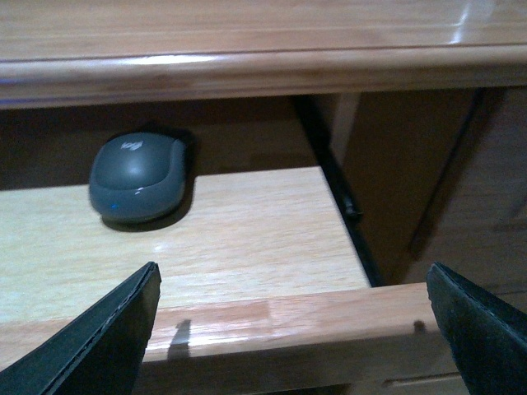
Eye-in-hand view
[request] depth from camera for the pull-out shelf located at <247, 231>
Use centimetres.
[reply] approx. 19.0 centimetres
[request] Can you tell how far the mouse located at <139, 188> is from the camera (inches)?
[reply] approx. 7.0 inches
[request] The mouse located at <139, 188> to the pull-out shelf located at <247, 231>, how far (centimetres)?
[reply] approx. 6.4 centimetres
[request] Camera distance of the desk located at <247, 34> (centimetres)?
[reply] approx. 20.9 centimetres
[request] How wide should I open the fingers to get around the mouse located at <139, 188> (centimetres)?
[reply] approx. 5.4 centimetres
